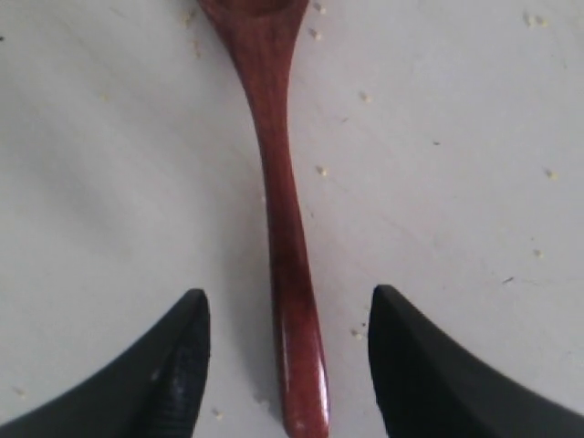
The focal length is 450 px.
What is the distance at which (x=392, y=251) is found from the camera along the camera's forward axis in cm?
13.9

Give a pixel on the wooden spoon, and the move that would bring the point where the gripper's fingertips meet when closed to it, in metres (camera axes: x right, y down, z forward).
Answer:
(278, 182), offset (-0.003, -0.037, 0.015)

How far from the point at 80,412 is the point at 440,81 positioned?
0.399 feet

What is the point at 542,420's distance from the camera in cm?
6.4

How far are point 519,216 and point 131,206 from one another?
0.388ft

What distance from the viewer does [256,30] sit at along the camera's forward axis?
12.5 cm

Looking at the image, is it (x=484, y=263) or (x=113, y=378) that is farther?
(x=484, y=263)

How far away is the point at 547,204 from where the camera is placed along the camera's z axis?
0.138 meters

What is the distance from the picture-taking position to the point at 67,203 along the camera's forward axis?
13.8cm

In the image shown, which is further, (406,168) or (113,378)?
(406,168)

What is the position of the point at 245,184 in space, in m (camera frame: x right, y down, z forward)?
(-0.014, -0.004, 0.137)

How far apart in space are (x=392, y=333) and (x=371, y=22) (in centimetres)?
8.8

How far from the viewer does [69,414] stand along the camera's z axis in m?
0.063

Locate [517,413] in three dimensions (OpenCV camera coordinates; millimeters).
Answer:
(33, 31, 66)

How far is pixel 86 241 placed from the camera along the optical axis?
0.139 meters

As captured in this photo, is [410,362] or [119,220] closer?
[410,362]

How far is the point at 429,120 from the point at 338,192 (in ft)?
0.114

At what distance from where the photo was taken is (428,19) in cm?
13.3
